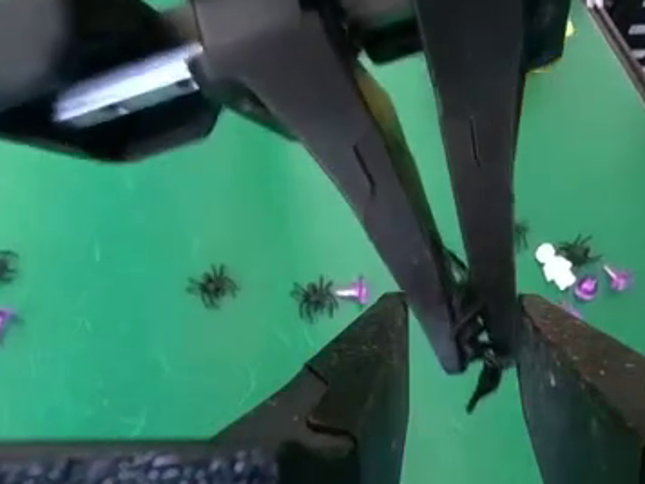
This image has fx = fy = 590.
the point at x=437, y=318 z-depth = 4.6 in
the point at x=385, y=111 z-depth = 5.2 in
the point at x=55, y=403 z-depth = 14.6 in
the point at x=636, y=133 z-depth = 19.2 in
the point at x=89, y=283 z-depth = 16.3 in
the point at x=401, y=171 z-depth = 4.7 in
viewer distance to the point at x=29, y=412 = 14.5 in
